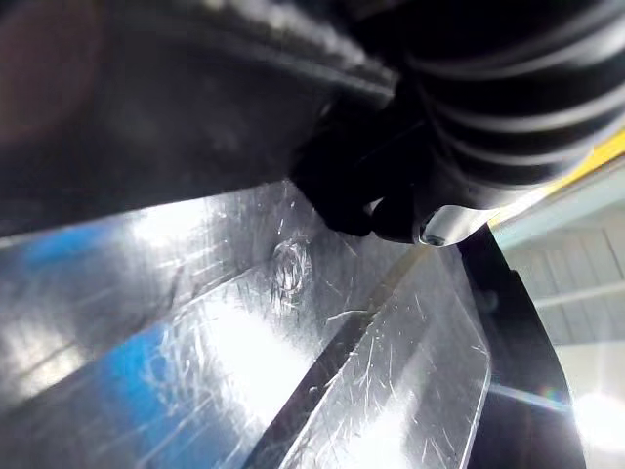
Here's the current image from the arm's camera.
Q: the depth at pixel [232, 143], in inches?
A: It's about 3.6 in away.
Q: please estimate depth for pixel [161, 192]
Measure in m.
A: I'd say 0.088 m.
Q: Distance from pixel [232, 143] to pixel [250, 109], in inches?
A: Estimated: 0.5 in.
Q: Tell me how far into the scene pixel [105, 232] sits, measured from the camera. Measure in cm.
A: The depth is 7.9 cm.
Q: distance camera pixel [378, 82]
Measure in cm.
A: Around 8.5 cm.
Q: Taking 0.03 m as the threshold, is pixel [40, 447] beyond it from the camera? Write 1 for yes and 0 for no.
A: 1
